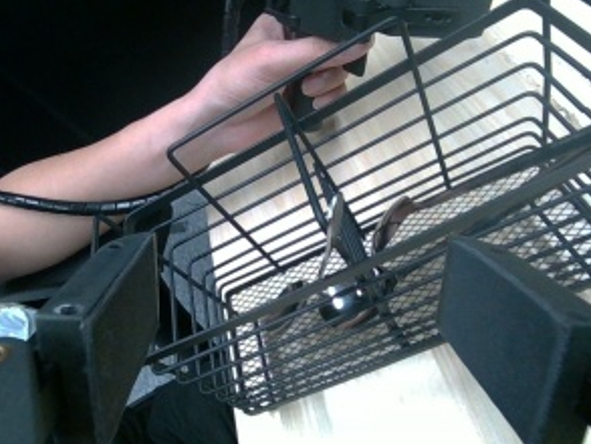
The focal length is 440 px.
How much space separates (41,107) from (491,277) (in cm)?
124.9

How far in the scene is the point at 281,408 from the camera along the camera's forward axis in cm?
26.7

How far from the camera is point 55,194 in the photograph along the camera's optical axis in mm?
332

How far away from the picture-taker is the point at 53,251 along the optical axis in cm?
35.4

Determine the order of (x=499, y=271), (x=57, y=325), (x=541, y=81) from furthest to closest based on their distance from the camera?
(x=541, y=81) → (x=499, y=271) → (x=57, y=325)

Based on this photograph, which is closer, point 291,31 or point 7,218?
point 291,31

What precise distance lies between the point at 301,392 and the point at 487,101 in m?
0.232

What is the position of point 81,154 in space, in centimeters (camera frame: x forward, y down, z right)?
(33.4, -5.4, -17.0)

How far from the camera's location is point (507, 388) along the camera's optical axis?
82 millimetres

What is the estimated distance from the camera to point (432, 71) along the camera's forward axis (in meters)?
0.354

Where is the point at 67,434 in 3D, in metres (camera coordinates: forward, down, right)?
(0.066, 0.034, -0.036)

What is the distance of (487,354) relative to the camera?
0.088m

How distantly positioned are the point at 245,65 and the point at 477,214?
193 mm

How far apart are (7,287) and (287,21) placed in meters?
0.356

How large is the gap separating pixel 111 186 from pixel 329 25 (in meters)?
0.198

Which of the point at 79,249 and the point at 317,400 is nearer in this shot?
the point at 317,400

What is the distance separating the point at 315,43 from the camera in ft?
0.868

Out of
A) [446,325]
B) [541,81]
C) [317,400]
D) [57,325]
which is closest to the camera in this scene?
[57,325]

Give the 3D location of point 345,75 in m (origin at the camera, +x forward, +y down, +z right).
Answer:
(0.305, -0.100, 0.033)

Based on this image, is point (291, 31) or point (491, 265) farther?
point (291, 31)

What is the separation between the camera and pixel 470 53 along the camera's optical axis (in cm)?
34.5

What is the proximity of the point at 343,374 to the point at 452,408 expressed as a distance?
0.187ft

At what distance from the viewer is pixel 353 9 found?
0.776 ft
